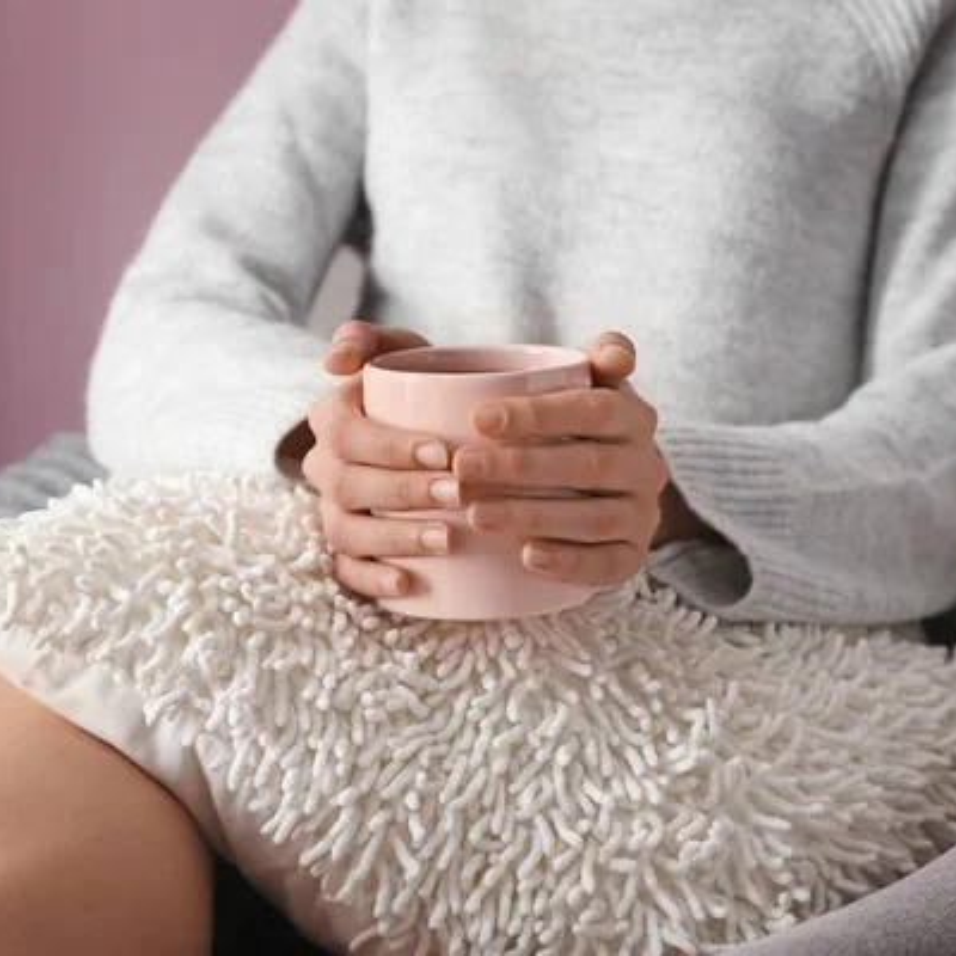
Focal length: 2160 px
[request] How wide is the pink ceramic mug at pixel column 448, row 417 where the fingers would close on it? In mm, please. Format: JSON
[reply] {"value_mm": 87}
[request] The pink ceramic mug at pixel column 448, row 417 is how far from the camera? In mm, please. Format: JSON
[reply] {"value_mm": 766}
